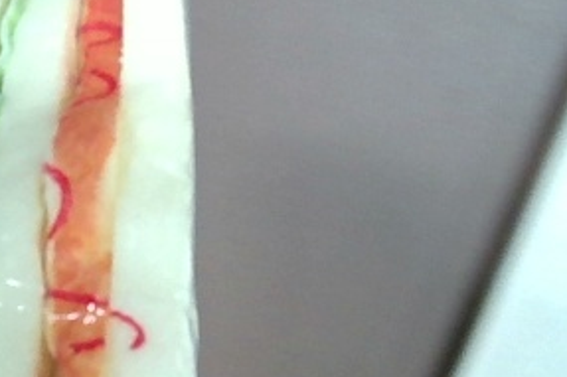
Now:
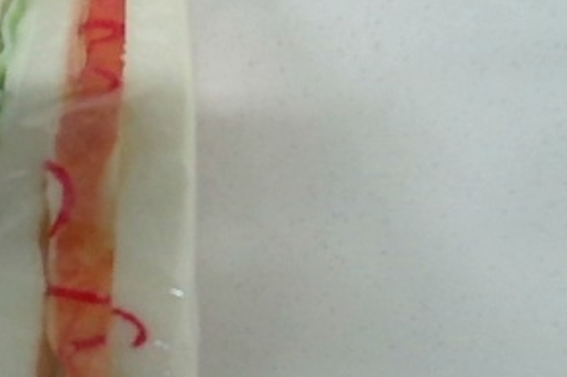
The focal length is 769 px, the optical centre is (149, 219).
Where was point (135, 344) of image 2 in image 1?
moved
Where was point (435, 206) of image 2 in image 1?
out of view
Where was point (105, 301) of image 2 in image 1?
moved
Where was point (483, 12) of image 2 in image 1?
out of view
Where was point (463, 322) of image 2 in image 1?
out of view
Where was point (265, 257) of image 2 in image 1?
out of view
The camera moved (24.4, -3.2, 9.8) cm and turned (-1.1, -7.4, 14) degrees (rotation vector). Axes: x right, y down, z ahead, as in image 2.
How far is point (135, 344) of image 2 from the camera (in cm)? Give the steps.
Same point in image 1: it moved, so can't triangulate
Depth ≈ 11.4 cm
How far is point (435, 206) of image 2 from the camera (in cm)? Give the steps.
Same point in image 1: out of view, so can't triangulate
Depth ≈ 18.7 cm
